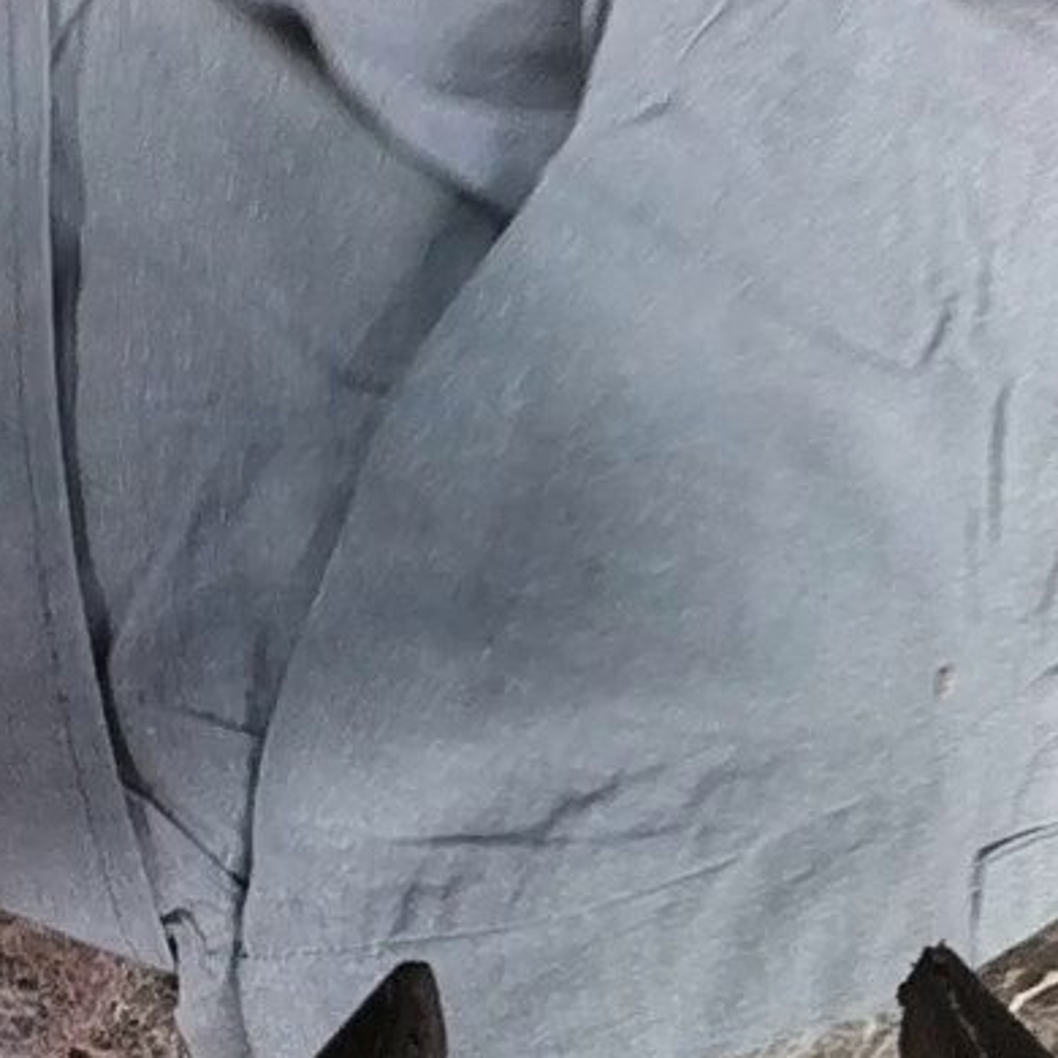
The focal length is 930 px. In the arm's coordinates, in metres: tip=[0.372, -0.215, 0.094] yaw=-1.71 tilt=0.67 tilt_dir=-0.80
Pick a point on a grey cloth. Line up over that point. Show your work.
Grey cloth: pixel (652, 470)
Spot straight below the gripper: (488, 839)
Gap right in the image ≈ 0.034 m
Gap up in the image ≈ 0.069 m
Image right, in the arm's axes = (cos(yaw), sin(yaw)) = (cos(-1.71), sin(-1.71)) = (-0.139, -0.990)
Image up, in the arm's axes = (-sin(yaw), cos(yaw)) = (0.990, -0.139)
Move = gap right × image right + gap up × image up = 0.034 × (-0.139, -0.990) + 0.069 × (0.990, -0.139) = (0.064, -0.043) m
Goal = tip + move = (0.372, -0.215) + (0.064, -0.043) = (0.436, -0.258) m
Length of the move = √(0.064² + (-0.043)²) = 0.077 m
Lined up before moving (within 0.02 m)? 0.077 ≥ 0.02, so no
